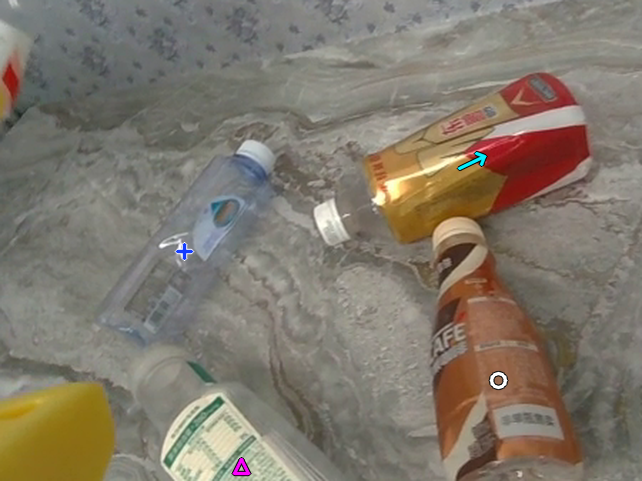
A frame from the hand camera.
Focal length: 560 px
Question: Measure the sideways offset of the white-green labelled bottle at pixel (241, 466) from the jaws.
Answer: Seen from the wrist camera, the white-green labelled bottle at pixel (241, 466) is offset from the fingertips by 2.5 inches left.

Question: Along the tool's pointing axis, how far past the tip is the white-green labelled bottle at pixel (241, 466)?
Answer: Ignoring sideways offset, the white-green labelled bottle at pixel (241, 466) is ahead of the fingertips along the tool axis by 4.2 inches.

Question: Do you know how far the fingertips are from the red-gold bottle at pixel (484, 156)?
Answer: Distance from the fingertips to the red-gold bottle at pixel (484, 156): 10.3 inches.

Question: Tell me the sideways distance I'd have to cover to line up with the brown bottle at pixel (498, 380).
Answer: The lateral offset of the brown bottle at pixel (498, 380) from the gripper fingertips is 2.1 inches right.

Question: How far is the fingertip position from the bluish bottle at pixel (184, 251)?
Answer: The distance separating the bluish bottle at pixel (184, 251) from the fingertips is 13.1 inches.

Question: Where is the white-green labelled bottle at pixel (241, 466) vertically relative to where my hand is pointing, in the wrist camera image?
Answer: Aligning the fingers with the white-green labelled bottle at pixel (241, 466), as seen in the wrist camera, takes a vertical move of 5.9 inches down.

